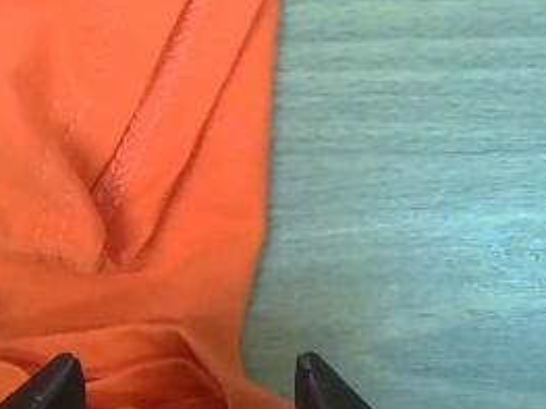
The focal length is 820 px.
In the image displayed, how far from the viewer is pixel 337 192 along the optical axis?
201 mm

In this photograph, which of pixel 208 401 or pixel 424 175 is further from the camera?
pixel 424 175

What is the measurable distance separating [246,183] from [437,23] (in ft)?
0.197

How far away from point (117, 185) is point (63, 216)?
0.051ft

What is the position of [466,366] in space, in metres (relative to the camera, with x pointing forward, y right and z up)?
(0.197, 0.046, -0.039)

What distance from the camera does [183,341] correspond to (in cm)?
17.5

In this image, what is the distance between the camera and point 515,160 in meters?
0.199

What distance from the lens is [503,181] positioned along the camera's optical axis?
19.9 cm

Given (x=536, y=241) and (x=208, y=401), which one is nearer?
(x=208, y=401)

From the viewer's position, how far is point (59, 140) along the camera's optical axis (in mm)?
190

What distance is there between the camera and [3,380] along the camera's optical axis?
0.179m

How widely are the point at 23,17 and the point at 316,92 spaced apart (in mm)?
73

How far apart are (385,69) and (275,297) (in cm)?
6.1

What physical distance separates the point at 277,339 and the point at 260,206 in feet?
0.109

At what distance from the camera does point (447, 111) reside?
201 millimetres

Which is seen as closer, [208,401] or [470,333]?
[208,401]

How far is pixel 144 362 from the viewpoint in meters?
0.176

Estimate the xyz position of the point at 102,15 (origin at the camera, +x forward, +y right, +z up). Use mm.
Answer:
(193, -40, 44)

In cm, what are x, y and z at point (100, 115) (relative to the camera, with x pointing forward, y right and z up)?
(19.3, -4.1, 2.1)

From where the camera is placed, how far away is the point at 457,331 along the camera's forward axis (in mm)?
198

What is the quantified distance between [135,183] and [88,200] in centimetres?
1.3
